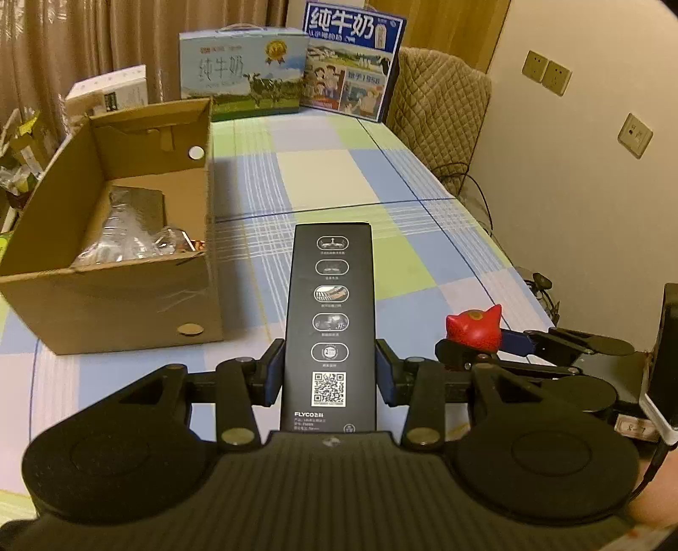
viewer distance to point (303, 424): 11.6 centimetres.
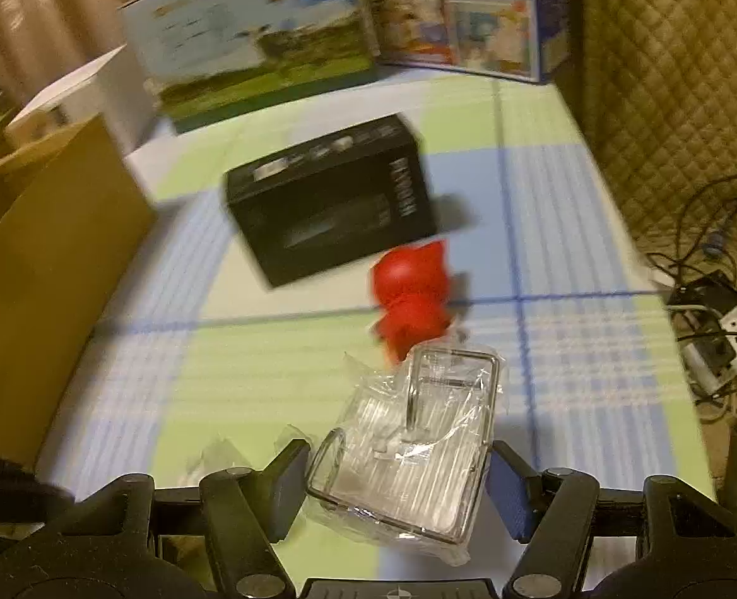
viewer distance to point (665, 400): 20.9 centimetres.
